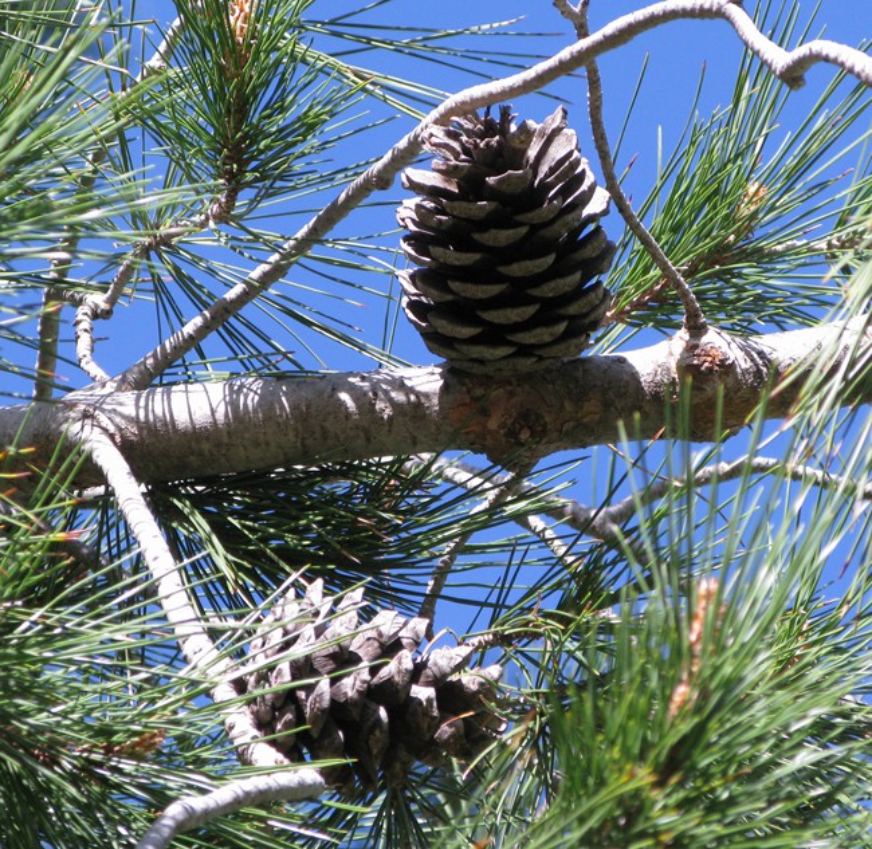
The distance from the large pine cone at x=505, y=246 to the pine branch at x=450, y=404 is 3.0 in.
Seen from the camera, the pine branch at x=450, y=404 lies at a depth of 32.9 in.
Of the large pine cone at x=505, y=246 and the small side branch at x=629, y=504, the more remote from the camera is the small side branch.
